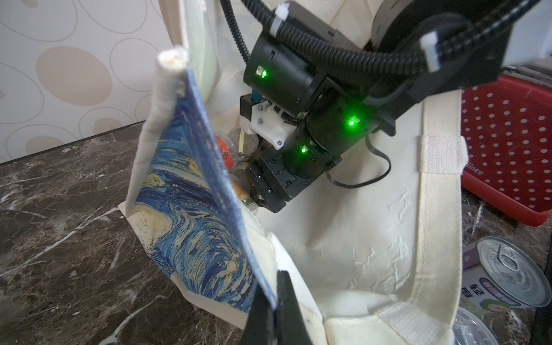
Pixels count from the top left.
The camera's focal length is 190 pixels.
Does pixel (120, 240) appear closer to the camera than pixel (139, 45) in this picture? (yes/no)
yes
Compute the depth of pixel (139, 284) in camera coordinates. Use cm.
around 25.9 centimetres
What's the as-the-crow-flies distance from pixel (481, 112) to pixel (139, 284), in cm?
around 61.7 centimetres
Distance of pixel (274, 172) from the lens, in cm?
around 22.3 centimetres
Is pixel (124, 38) less than 27 centimetres away from where the picture was taken? (yes/no)
no
What's the camera's distance to pixel (292, 285), in cm?
around 8.3 centimetres
